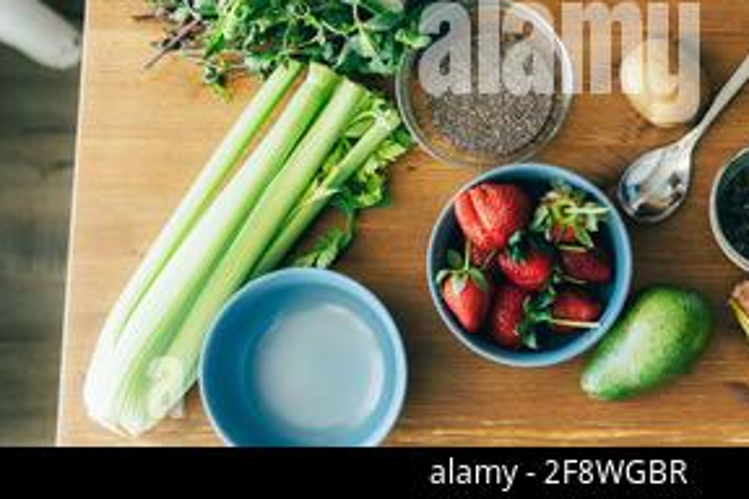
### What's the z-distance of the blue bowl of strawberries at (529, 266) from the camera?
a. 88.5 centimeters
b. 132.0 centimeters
b.

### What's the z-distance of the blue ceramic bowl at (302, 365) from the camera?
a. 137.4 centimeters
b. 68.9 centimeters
a.

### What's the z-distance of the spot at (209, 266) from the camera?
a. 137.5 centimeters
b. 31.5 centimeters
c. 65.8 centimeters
a.

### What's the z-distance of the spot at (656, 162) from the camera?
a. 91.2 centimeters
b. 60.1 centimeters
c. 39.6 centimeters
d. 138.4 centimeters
d.

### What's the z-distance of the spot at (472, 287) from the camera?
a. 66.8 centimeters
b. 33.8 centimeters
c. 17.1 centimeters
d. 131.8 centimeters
d.

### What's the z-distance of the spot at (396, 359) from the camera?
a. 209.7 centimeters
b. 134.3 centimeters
b.

